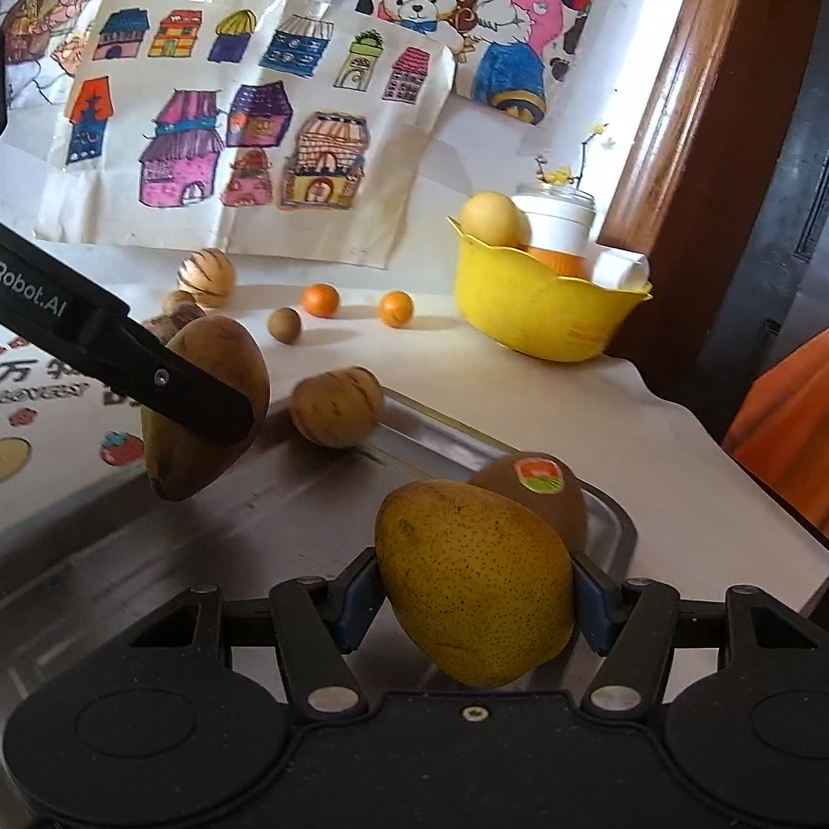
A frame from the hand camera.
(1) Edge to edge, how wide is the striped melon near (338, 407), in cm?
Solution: 5.0 cm
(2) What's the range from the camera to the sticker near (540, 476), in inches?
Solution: 7.6 in
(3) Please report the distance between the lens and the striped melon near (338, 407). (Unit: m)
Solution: 0.232 m
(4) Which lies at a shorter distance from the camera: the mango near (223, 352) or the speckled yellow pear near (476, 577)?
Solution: The speckled yellow pear
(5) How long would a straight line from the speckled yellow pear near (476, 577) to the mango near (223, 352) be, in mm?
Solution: 118 mm
